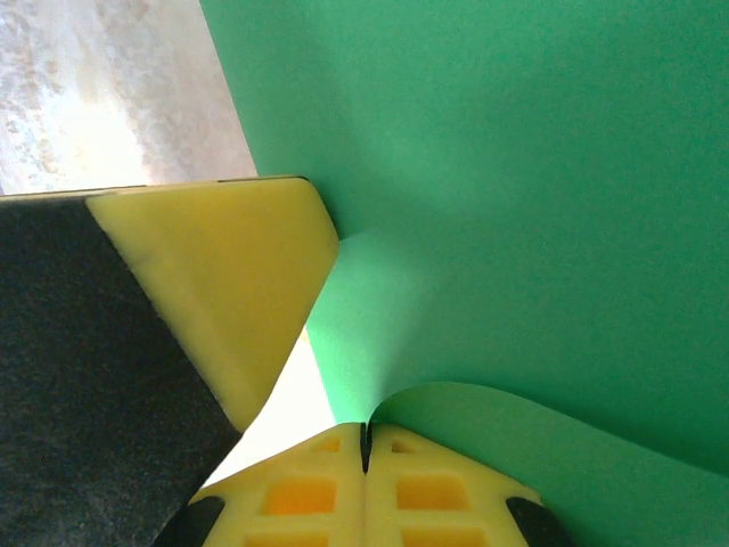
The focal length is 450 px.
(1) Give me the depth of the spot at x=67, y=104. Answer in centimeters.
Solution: 18.7 centimeters
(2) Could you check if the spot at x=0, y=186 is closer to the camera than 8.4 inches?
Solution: no
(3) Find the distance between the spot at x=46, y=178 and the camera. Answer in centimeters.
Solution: 27.8 centimeters
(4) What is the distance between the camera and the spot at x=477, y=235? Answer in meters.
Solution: 0.063 meters
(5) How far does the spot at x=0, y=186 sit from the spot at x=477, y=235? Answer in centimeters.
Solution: 56.9 centimeters
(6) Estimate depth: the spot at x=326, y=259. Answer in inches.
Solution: 3.1 inches
